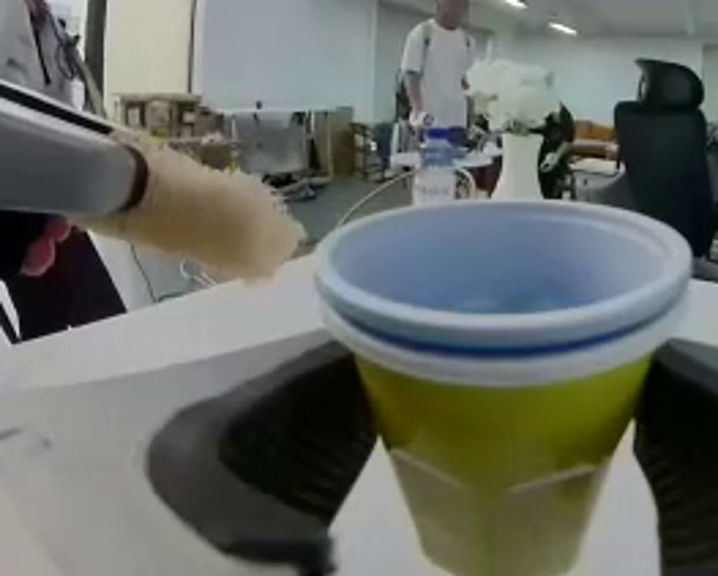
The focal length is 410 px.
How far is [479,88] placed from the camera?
0.470 meters

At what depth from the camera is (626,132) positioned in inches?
36.01

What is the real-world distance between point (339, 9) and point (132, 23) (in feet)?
7.427

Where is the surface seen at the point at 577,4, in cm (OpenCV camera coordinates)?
(268.3, -358.1, 389.4)

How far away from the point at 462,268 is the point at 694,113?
143.8 centimetres

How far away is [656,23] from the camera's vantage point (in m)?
3.786

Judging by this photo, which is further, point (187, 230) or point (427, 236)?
point (187, 230)

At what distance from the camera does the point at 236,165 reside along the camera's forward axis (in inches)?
149.14

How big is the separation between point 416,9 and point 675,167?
16.783 feet

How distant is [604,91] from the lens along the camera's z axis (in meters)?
4.744

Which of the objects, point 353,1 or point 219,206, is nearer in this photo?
point 219,206

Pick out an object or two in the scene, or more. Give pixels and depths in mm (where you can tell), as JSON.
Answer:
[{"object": "yellow cup", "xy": [498, 380]}, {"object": "scrubber", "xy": [197, 214], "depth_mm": 157}]

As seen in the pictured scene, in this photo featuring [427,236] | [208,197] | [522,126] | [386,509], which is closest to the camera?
[427,236]

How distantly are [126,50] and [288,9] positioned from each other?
66.01 inches

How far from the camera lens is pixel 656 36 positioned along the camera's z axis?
405.8 cm

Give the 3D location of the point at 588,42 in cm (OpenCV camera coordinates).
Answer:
(326.1, -350.2, 462.1)

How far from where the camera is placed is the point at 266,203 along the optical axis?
0.165m

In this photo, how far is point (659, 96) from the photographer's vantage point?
0.902 meters
